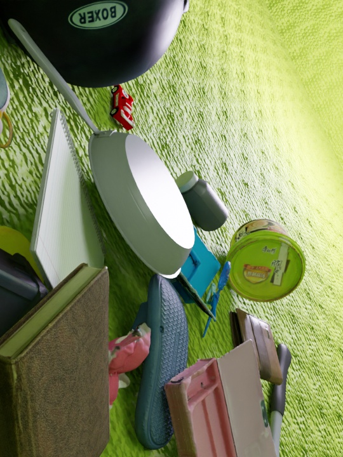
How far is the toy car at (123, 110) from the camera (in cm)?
95.5
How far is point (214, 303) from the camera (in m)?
0.915
